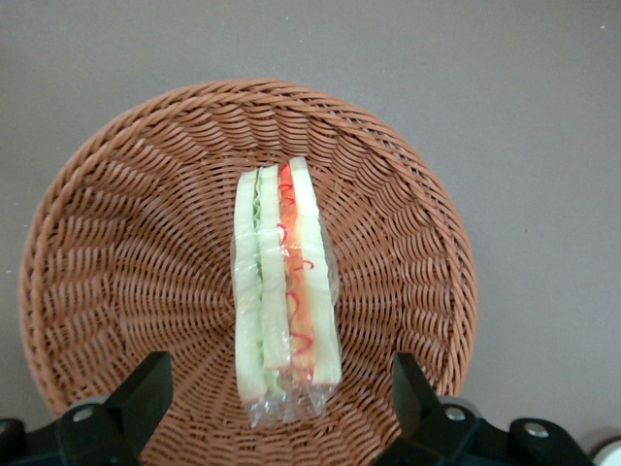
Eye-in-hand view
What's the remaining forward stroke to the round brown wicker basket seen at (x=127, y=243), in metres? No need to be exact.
That'd be 0.12m.
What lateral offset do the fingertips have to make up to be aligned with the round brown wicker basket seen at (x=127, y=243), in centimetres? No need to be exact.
Roughly 12cm left.
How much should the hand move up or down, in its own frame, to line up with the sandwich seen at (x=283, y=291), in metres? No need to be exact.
Move the gripper 0.02m up.
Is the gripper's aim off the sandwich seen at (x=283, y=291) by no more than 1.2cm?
Nope
